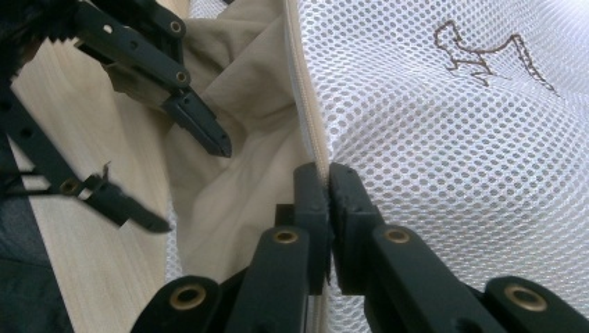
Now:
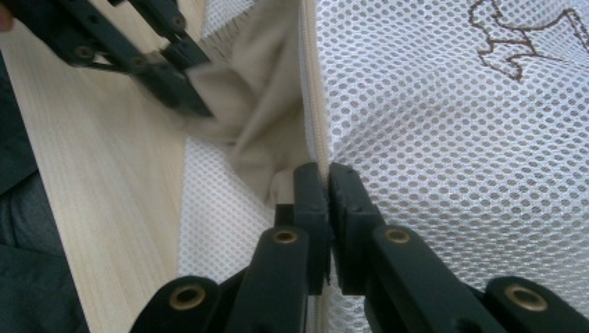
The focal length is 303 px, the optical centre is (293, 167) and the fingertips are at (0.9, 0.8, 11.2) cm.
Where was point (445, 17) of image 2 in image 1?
[414, 39]
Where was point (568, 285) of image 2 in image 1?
[532, 269]
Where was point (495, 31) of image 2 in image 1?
[456, 52]
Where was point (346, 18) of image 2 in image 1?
[329, 37]
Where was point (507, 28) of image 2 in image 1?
[466, 50]
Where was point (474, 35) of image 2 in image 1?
[440, 55]
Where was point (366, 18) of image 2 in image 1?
[346, 37]
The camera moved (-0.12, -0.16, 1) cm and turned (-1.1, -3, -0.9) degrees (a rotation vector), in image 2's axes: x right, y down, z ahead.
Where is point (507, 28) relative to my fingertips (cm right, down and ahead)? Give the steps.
Match in image 1: (466, 50)
Lens distortion: small, but the point shifts too little to triangulate reliably
Depth ≈ 16.6 cm
Right of the camera ≈ 11.9 cm
Down from the camera ≈ -7.7 cm
From the fingertips = (right, down, depth) − fingertips = (11.9, -7.7, 16.6) − (0.9, 0.8, 11.2) = (11.0, -8.5, 5.4) cm
Between the fingers? no
